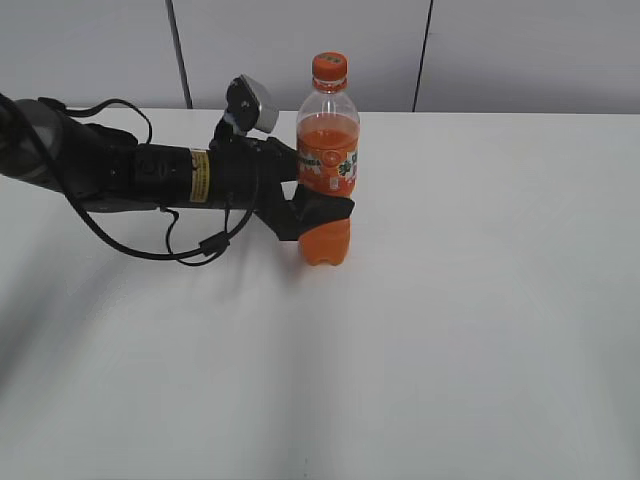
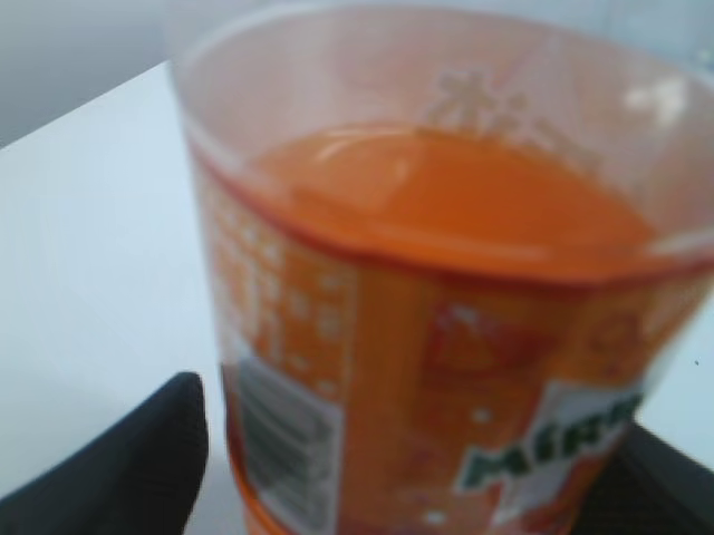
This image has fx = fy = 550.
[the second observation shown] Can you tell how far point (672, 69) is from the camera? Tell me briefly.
From the lens, point (672, 69) is about 0.48 m away.
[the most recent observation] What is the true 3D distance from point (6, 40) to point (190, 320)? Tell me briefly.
In the real scene, point (6, 40) and point (190, 320) are separated by 0.31 m, point to point.
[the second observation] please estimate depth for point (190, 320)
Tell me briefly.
The distance between the lens and point (190, 320) is 0.24 m.
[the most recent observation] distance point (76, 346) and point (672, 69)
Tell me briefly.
Point (76, 346) and point (672, 69) are 0.50 m apart.
